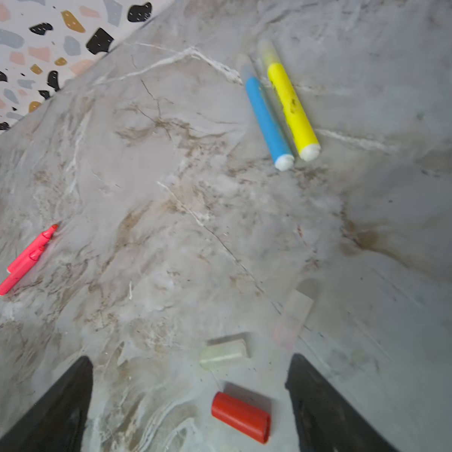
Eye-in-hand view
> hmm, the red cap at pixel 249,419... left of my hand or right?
right
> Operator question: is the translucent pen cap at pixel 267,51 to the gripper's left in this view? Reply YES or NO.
NO
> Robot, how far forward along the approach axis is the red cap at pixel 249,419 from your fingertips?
3.3 centimeters
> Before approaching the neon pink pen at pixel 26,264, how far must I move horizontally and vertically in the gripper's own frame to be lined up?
left by 25.0 centimeters, down by 13.3 centimeters
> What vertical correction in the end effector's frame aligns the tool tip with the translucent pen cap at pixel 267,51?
up by 11.9 centimeters
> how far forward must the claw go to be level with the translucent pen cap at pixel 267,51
23.2 centimeters
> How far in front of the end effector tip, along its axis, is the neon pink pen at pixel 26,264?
25.2 centimeters
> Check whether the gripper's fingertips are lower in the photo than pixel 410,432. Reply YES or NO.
NO
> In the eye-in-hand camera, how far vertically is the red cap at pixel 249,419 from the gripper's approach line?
down by 9.3 centimeters
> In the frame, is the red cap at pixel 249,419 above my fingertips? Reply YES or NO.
NO
